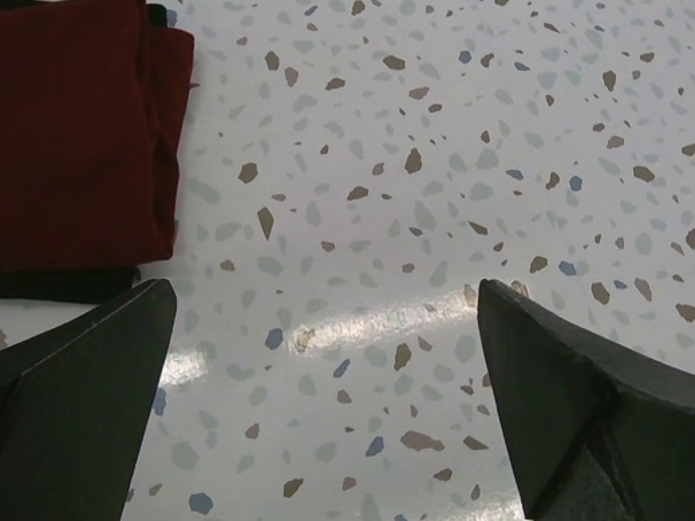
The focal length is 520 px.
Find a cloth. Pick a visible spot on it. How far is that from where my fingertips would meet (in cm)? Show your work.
Where the fingertips would meet: at (323, 290), depth ≈ 14.8 cm
Cloth: at (54, 180), depth ≈ 34.1 cm
Ahead = object depth − fingertip depth = 34.1 − 14.8 = 19.3 cm
Right of the fingertips ≈ -18.9 cm
Down from the fingertips ≈ -4.0 cm
Straight-line distance = √(ahead² + right² + down²) = √(19.3² + (-18.9)² + (-4.0)²) = 27.3 cm
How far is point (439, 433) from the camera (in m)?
0.373
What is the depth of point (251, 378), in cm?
37.0
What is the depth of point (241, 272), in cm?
39.7
